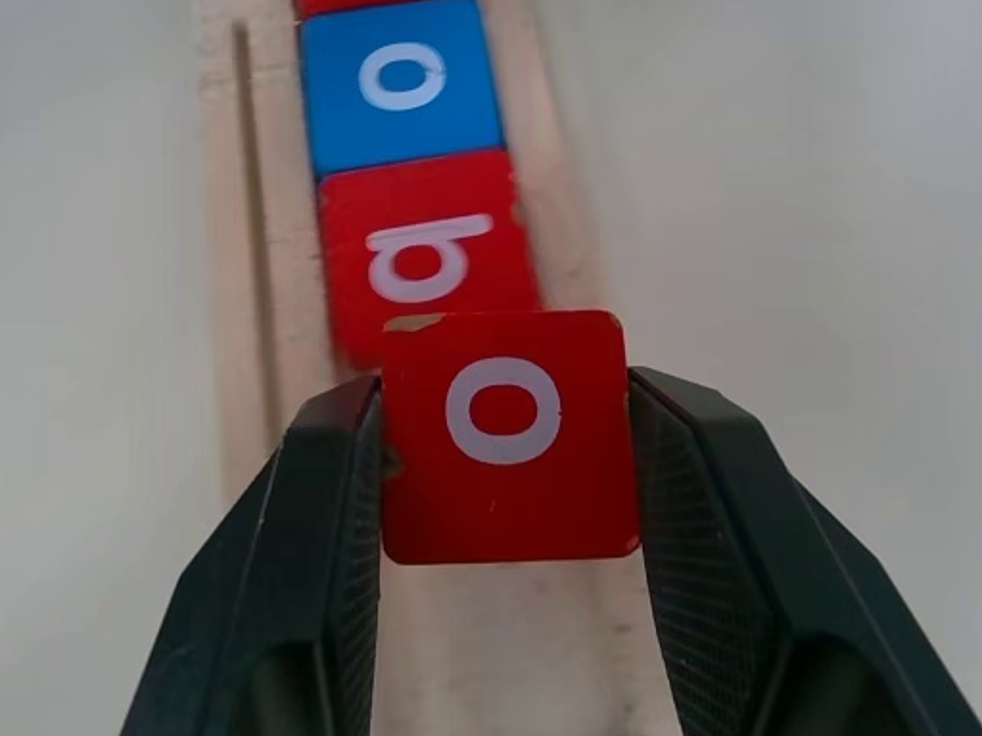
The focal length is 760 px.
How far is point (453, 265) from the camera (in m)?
0.121
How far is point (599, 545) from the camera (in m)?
0.094
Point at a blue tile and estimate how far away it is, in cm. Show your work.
Position in the image: (397, 85)
Edge pixels: (305, 99), (490, 66)
Span in the image = sqrt((490 - 305)^2 + (99 - 66)^2) = 188 px
True span ≈ 3.3 cm
Depth = focal length * true span / span in the image = 760 * 3.3 / 188 = 13.3 cm
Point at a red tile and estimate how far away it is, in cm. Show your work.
Position in the image: (505, 403)
Edge pixels: (503, 315), (512, 560)
Span in the image = sqrt((512 - 503)^2 + (560 - 315)^2) = 245 px
True span ≈ 3.1 cm
Depth = focal length * true span / span in the image = 760 * 3.1 / 245 = 9.6 cm
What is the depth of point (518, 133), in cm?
12.9
